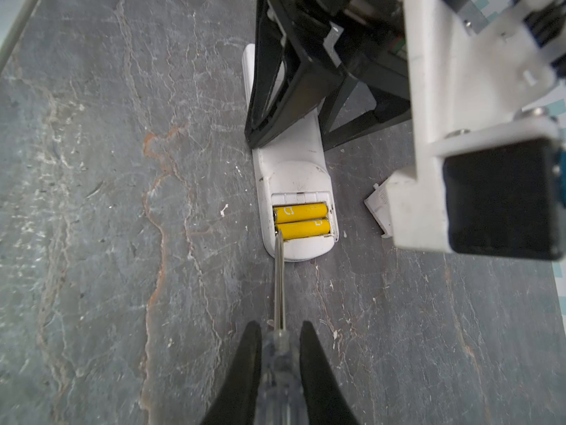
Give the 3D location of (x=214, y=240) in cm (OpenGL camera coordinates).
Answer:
(-4.2, -1.6, -14.8)

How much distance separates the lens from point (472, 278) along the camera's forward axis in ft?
0.949

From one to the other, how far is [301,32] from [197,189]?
98 millimetres

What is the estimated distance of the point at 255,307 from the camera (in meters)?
0.154

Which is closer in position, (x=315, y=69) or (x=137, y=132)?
(x=315, y=69)

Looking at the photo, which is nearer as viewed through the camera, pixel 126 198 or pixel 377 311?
pixel 126 198

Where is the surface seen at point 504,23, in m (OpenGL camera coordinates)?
(0.069, 0.055, -0.072)

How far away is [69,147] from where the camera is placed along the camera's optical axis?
119mm

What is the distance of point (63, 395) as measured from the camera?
10.6 centimetres

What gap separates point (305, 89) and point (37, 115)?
0.132m

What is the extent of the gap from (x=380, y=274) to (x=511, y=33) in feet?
0.579

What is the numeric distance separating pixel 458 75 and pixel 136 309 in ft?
0.554

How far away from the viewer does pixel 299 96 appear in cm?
10.6

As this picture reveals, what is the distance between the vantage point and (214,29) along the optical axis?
171 millimetres

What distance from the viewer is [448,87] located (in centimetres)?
8.1

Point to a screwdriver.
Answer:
(279, 280)

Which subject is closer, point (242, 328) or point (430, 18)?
point (430, 18)

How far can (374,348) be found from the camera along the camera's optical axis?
19.7 cm
